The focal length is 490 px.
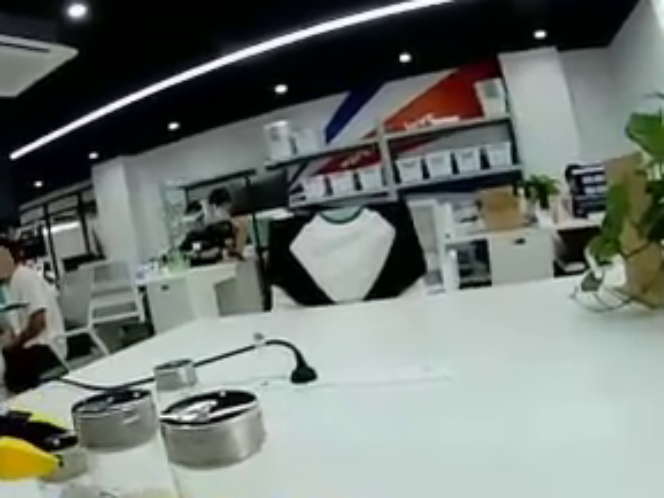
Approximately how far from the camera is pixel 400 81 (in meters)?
5.243

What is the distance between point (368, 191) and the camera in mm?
5249

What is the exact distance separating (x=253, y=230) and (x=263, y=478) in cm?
385.8

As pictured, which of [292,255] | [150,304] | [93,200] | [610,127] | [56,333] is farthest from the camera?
[93,200]

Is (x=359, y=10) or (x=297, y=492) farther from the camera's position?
(x=359, y=10)

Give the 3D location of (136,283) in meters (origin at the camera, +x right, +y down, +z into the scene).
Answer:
(-1.514, 0.258, 3.555)

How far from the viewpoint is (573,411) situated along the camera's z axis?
40.4 centimetres

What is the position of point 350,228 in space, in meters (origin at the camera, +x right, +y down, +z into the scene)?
(0.057, -0.063, 1.483)

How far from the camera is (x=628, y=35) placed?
387.9cm

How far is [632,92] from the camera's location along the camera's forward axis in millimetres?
4109

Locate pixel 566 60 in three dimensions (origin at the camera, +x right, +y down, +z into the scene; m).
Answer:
(2.684, -2.108, 4.697)

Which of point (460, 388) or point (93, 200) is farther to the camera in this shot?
point (93, 200)

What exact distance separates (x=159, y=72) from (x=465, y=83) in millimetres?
3206

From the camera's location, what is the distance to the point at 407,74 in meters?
5.167

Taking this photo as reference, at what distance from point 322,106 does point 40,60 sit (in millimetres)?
3297

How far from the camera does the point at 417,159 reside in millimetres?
5031

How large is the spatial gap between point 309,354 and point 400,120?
4.820 meters

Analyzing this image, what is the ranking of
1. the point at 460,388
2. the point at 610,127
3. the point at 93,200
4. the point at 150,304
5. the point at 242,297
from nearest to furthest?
the point at 460,388 < the point at 150,304 < the point at 242,297 < the point at 610,127 < the point at 93,200

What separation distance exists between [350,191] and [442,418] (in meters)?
4.905

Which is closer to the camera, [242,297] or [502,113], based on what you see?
[242,297]

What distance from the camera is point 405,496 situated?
12.72 inches

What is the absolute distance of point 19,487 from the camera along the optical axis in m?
0.369

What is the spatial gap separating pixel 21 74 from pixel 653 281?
12.349 ft
